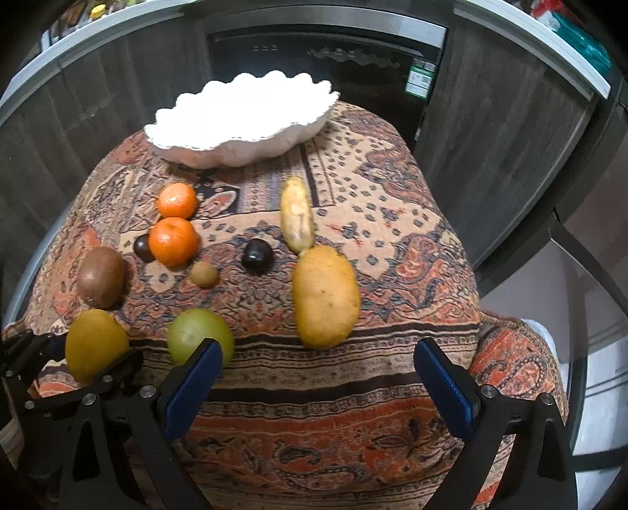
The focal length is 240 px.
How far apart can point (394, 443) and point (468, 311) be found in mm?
134

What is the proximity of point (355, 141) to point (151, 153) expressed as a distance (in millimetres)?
344

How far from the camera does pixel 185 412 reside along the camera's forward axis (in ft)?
0.221

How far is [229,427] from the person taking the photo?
0.139 m

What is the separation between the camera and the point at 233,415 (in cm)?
14.4

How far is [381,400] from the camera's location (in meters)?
0.154

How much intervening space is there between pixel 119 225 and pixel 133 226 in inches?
1.15

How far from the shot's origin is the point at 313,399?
15.4cm

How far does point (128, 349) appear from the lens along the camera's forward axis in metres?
0.131

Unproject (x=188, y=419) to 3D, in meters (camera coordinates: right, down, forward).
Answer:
(-0.048, 0.056, 0.068)

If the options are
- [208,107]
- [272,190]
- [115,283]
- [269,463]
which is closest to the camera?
[269,463]

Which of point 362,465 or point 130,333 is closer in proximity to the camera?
point 362,465

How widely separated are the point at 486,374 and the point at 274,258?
0.679 ft

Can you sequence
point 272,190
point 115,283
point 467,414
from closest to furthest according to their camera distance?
point 467,414, point 115,283, point 272,190

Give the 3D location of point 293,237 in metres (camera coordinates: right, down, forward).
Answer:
(-0.021, -0.028, 0.207)

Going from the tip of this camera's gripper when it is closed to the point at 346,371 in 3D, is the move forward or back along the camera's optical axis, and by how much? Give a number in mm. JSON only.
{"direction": "forward", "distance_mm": 36}

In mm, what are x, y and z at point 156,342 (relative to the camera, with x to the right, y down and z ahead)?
(-137, 61, 166)

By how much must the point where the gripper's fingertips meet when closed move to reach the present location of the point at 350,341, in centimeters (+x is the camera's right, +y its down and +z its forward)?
(2.4, 1.8, 4.8)

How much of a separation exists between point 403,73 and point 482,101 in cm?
16.7

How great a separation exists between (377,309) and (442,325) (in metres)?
0.061

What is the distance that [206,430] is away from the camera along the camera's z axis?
5.31 inches

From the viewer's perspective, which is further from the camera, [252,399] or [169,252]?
[169,252]

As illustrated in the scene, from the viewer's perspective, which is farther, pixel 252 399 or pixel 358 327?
pixel 358 327

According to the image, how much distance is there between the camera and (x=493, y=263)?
57.6 cm

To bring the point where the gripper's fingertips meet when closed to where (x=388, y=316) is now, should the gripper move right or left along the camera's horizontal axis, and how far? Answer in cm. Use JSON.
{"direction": "right", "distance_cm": 5.6}

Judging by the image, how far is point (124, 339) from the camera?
12.8 cm

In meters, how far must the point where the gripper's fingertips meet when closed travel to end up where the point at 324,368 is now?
0.052
